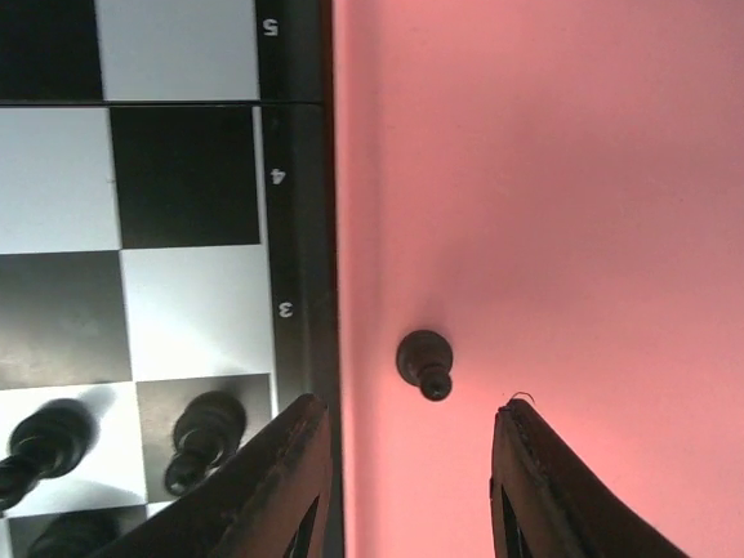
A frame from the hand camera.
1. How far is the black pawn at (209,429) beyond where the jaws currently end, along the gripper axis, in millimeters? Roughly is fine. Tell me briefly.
Something like 15mm.
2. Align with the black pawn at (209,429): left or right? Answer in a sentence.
Pretty sure it's left.
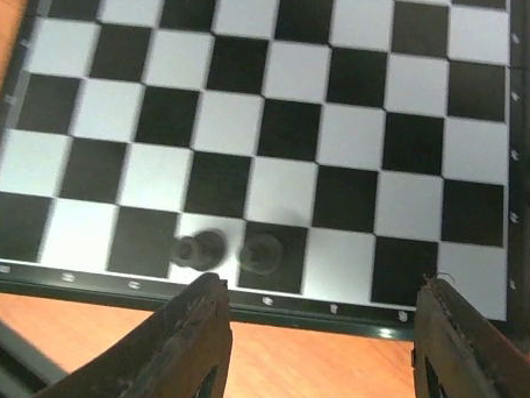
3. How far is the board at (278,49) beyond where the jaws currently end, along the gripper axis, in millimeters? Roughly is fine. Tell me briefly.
Something like 168mm.
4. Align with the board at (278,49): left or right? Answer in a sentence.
Pretty sure it's left.
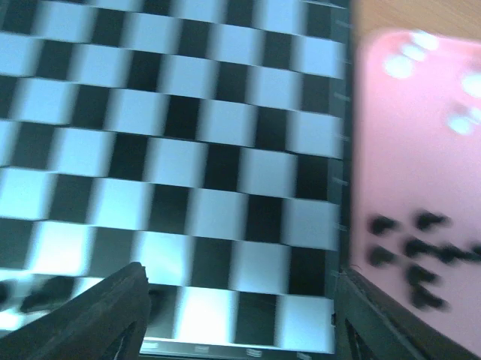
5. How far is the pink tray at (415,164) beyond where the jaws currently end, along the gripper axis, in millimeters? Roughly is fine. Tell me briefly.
Something like 143mm.
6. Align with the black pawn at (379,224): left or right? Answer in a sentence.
Pretty sure it's right.
